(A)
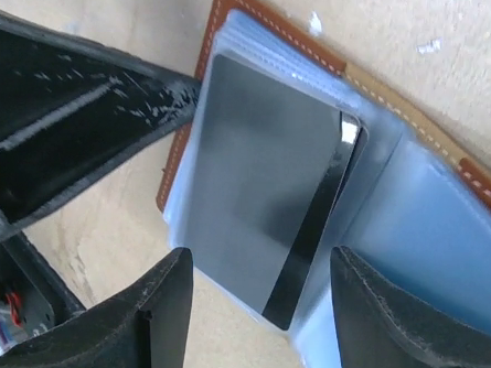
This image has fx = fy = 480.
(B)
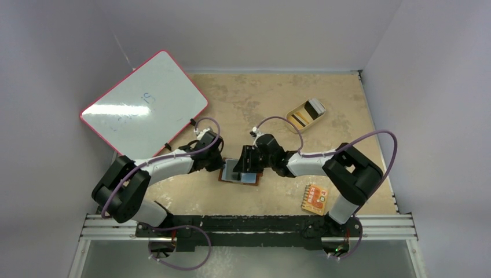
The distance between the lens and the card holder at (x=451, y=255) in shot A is 12.5 cm.
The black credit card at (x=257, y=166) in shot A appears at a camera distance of 15.7 cm.
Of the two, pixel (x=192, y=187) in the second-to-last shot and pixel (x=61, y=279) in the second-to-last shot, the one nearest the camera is pixel (x=192, y=187) in the second-to-last shot.
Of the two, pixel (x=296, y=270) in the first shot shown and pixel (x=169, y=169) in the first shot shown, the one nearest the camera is pixel (x=296, y=270) in the first shot shown.
